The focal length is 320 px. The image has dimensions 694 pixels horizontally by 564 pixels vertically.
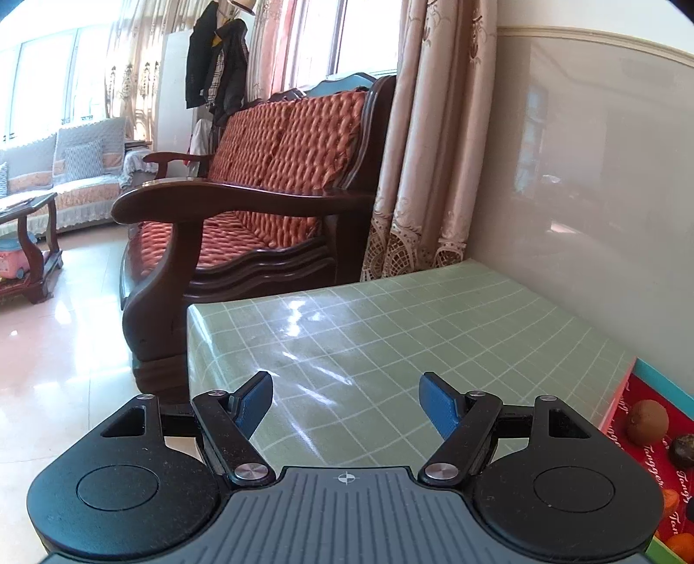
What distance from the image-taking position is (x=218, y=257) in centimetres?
74.9

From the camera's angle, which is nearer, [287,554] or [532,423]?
[287,554]

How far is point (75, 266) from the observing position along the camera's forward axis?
4.133ft

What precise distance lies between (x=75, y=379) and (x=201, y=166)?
1598mm

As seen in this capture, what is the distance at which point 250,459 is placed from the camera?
0.064m

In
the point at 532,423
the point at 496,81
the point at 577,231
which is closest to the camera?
the point at 532,423

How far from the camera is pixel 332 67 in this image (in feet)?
3.727

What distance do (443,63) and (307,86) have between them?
0.768 metres

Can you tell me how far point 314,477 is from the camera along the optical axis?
0.060 m

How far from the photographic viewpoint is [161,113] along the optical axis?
2.080 meters

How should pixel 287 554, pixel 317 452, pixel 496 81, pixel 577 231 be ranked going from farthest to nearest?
pixel 496 81 > pixel 577 231 > pixel 317 452 > pixel 287 554

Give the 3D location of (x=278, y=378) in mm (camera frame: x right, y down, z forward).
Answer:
(-56, 65, 259)

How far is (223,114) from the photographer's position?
5.564ft

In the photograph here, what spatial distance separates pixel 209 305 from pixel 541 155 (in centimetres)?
60.8

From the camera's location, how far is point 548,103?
0.440 m

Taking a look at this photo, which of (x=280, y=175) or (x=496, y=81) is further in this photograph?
(x=280, y=175)

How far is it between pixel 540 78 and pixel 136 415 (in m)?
0.733

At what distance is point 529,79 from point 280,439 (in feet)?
2.348

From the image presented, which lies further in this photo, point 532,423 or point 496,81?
point 496,81

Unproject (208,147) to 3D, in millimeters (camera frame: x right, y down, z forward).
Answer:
(-904, -1001, 1828)

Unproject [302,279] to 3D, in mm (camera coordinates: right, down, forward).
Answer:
(-100, -48, 742)

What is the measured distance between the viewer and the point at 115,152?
2.021 m

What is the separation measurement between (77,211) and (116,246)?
24.23 inches
